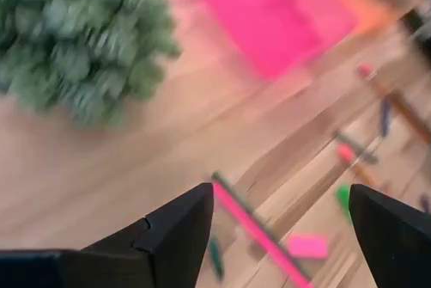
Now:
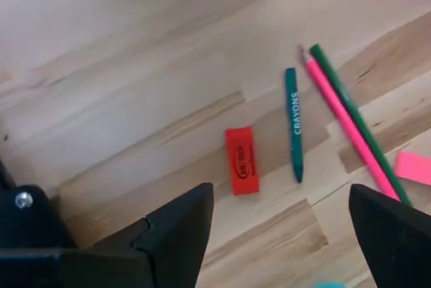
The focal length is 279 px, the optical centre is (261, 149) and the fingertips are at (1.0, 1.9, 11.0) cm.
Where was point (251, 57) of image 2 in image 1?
[171, 186]
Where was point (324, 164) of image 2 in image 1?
[237, 260]
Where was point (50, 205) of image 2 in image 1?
out of view
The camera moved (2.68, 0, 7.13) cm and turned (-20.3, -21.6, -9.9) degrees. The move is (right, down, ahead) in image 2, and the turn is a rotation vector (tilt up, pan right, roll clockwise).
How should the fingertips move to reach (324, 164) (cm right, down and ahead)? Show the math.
Same point in image 1: (237, 260)
Lens distortion: small
With the camera's turn undone = (237, 260) rotated by (20.3, 21.6, 9.9) degrees = (333, 160)
Parallax in x = 333 - 324 = 9 px, too small to triangulate
Depth by eye ≈ 22.6 cm
Right of the camera = (x - centre x) · depth / focal length = (324 - 261) · 22.6 / 279 = 5.1 cm
Down from the camera = (y - centre y) · depth / focal length = (164 - 149) · 22.6 / 279 = 1.2 cm
Offset = (right, down, depth) - fingertips = (5.1, 1.2, 22.6) - (1.0, 1.9, 11.0) = (4.1, -0.7, 11.6) cm
Between the fingers? no
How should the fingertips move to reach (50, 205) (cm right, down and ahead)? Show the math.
Same point in image 1: out of view, so can't triangulate
Depth by eye ≈ 18.2 cm
Right of the camera = (x - centre x) · depth / focal length = (50 - 261) · 18.2 / 279 = -13.8 cm
Down from the camera = (y - centre y) · depth / focal length = (205 - 149) · 18.2 / 279 = 3.7 cm
Offset = (right, down, depth) - fingertips = (-13.8, 3.7, 18.2) - (1.0, 1.9, 11.0) = (-14.8, 1.8, 7.2) cm
Between the fingers? no
